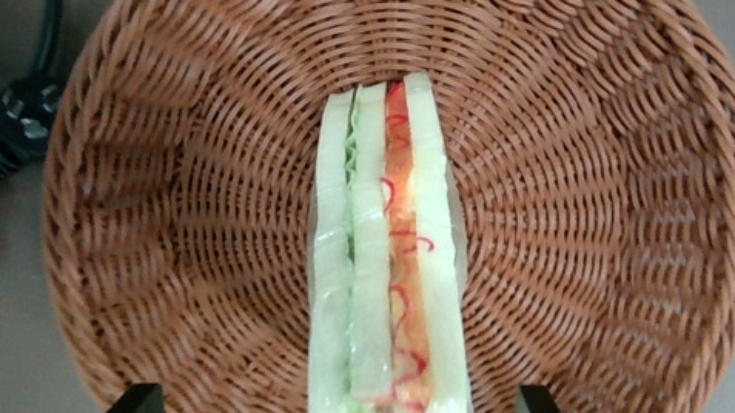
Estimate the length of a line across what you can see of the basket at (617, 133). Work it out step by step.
Real size ≈ 29.0 cm
Edges: (85, 379), (712, 35)
Apparent size = √((712 − 85)² + (379 − 35)²) = 715 px
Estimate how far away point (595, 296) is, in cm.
28.7
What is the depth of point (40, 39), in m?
0.280
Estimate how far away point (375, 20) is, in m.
0.272
